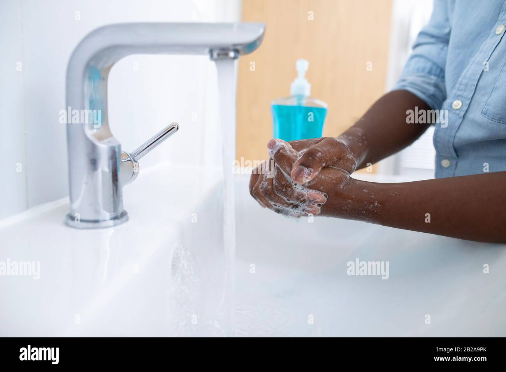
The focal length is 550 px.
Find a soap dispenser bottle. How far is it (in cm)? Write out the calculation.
Position in the image: (299, 109)
Opposite edges: (295, 139), (305, 60)
Apparent size = sqrt((305 - 295)^2 + (139 - 60)^2) = 80 px
Real size: about 12.4 cm
Depth = focal length * real size / apparent size = 550 * 12.4 / 80 = 85.2 cm
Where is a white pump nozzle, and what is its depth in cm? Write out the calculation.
Position in the image: (301, 80)
Opposite edges: (299, 94), (303, 59)
Apparent size = sqrt((303 - 299)^2 + (94 - 59)^2) = 35 px
Real size: about 5.6 cm
Depth = focal length * real size / apparent size = 550 * 5.6 / 35 = 88.0 cm
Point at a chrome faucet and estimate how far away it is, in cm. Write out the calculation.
Position in the image: (91, 94)
Opposite edges: (65, 221), (182, 24)
Apparent size = sqrt((182 - 65)^2 + (221 - 24)^2) = 229 px
Real size: about 19.8 cm
Depth = focal length * real size / apparent size = 550 * 19.8 / 229 = 47.6 cm
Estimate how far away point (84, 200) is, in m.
0.487
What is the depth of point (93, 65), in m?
0.465
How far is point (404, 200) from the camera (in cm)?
49.2
